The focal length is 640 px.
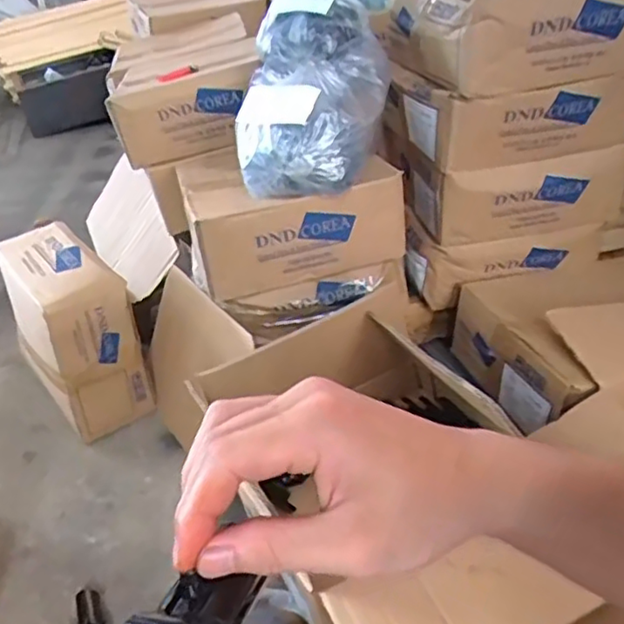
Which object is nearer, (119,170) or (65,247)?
(65,247)

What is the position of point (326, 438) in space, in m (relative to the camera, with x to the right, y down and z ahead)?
(0.005, 0.049, 0.252)

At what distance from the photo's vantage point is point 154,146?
1.19m

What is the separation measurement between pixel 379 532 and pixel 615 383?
718mm

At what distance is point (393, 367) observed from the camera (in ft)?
3.10

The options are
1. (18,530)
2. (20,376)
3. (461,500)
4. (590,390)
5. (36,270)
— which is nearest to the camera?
(461,500)

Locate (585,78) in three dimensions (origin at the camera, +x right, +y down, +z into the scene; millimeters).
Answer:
(384, -329, 902)

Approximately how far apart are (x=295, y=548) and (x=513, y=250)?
92.1 centimetres

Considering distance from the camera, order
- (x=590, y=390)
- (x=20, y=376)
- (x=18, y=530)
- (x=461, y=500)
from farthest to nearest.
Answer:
(x=20, y=376)
(x=18, y=530)
(x=590, y=390)
(x=461, y=500)

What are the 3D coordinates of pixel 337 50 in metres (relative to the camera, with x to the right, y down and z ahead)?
(0.041, -0.418, 1.000)

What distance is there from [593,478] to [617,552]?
0.120ft

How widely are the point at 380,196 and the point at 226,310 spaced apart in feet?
1.00

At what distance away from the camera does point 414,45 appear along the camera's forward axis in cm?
105.1

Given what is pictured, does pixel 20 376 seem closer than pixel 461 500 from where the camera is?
No

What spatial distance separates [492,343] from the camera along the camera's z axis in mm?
1022

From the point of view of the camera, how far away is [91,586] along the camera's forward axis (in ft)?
2.84

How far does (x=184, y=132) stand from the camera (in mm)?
1169

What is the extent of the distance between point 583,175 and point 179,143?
0.71 metres

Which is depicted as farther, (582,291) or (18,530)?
(582,291)

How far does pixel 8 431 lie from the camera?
3.758 feet

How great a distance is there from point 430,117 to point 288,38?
0.26m

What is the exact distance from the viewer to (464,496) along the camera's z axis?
0.896ft

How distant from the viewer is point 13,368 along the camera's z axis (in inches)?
51.52
